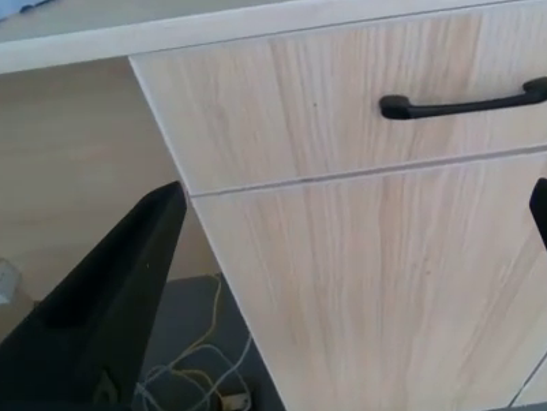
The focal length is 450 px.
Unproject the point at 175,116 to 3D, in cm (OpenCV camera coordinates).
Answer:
(-7.1, -6.5, 33.8)

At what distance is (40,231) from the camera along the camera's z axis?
3.633ft

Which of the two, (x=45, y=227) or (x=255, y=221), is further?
(x=45, y=227)

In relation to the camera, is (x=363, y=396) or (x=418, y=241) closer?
(x=418, y=241)

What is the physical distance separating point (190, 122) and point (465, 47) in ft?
0.692

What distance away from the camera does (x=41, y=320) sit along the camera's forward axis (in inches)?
3.11

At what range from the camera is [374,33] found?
297 mm

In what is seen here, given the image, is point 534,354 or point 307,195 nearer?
point 307,195

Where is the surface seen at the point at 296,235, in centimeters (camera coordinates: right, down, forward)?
(2.2, 2.8, 42.2)

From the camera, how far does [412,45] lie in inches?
12.12

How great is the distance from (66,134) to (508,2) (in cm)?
82.7

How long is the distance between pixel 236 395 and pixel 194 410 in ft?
0.332

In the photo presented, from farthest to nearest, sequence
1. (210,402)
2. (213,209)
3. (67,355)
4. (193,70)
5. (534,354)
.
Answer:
1. (210,402)
2. (534,354)
3. (213,209)
4. (193,70)
5. (67,355)

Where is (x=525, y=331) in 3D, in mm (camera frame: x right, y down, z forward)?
(376, 188, 621)

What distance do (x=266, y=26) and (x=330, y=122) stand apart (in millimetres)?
98

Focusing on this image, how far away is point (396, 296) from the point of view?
521 millimetres

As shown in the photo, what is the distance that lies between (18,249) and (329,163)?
101.7 centimetres

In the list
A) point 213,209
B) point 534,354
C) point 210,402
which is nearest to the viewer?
point 213,209

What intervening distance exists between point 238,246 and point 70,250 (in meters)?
0.879

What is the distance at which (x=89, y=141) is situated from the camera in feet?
3.000

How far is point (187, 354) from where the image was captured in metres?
1.126

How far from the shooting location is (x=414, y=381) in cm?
72.7

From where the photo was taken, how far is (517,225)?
448 mm
